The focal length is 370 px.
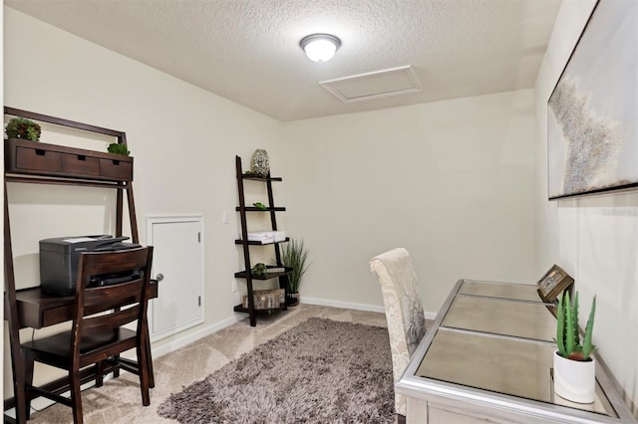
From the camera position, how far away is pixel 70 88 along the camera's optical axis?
2361mm

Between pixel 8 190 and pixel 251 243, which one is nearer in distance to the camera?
pixel 8 190

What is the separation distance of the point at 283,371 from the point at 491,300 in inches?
59.1

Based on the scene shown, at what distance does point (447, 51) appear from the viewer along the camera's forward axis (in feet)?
8.59

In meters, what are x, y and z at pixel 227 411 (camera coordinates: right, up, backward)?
(-0.52, -1.14, -2.08)

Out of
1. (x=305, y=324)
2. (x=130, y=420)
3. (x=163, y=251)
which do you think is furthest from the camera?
(x=305, y=324)

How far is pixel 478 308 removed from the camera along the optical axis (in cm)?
177

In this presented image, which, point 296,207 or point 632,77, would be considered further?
point 296,207

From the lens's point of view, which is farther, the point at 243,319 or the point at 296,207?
the point at 296,207

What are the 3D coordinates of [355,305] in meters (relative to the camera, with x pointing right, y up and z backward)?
(0.43, -1.09, -4.30)

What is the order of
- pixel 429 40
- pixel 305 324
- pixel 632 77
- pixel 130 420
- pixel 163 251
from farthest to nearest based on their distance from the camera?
1. pixel 305 324
2. pixel 163 251
3. pixel 429 40
4. pixel 130 420
5. pixel 632 77

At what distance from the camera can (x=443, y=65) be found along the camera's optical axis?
2875 millimetres

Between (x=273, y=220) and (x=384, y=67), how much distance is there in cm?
212

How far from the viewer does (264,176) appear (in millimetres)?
3984

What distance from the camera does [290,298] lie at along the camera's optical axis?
434 cm

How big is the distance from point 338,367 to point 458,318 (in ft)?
4.31

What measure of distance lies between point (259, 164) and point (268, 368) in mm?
2109

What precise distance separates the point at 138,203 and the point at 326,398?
193 cm

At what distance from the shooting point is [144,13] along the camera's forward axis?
6.91 ft

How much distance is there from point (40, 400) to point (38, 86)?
187 cm

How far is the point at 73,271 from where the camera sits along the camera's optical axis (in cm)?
196

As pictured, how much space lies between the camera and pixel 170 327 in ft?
9.95

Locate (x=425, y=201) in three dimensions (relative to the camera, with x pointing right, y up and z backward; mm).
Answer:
(1141, 112, -3943)
